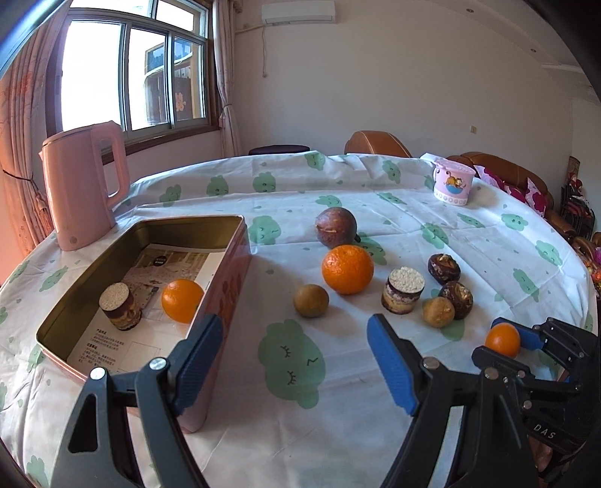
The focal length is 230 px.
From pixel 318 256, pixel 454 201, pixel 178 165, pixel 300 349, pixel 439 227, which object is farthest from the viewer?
pixel 178 165

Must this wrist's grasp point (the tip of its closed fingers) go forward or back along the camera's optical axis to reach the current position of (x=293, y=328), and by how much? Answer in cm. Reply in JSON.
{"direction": "forward", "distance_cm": 3.9}

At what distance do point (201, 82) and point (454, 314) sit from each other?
2.518m

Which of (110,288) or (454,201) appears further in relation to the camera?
(454,201)

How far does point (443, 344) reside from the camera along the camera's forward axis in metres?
0.144

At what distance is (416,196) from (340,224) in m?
0.303

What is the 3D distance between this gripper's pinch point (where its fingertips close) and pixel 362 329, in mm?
68

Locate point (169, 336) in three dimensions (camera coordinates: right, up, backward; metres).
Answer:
(-0.099, -0.064, -0.156)

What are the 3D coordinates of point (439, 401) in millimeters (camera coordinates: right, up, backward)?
(45, -44, -49)

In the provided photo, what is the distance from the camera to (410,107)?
188.4cm

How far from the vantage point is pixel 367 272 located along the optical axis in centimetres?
18.5

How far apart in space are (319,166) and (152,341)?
426mm

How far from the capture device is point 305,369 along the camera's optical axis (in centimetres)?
13.9

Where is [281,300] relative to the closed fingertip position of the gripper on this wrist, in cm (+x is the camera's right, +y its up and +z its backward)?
(-1.1, -0.2, -6.5)

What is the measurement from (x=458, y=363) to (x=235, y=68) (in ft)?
9.540

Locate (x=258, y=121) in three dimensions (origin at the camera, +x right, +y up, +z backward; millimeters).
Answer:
(-398, 1509, -2211)

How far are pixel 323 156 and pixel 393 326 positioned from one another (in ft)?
1.313

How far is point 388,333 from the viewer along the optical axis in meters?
0.091

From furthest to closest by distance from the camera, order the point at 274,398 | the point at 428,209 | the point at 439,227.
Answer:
the point at 428,209 > the point at 439,227 > the point at 274,398

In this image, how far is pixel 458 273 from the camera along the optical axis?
7.60 inches

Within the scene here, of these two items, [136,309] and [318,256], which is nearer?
[136,309]

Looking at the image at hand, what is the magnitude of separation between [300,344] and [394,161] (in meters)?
0.489

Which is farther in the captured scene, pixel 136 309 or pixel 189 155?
pixel 189 155

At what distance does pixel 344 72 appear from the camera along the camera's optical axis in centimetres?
179.8

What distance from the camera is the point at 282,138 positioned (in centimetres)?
230.7

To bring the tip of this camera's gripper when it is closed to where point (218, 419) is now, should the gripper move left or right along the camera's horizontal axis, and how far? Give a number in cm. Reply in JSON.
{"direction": "left", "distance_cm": 4.5}

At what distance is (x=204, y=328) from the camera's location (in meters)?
0.093
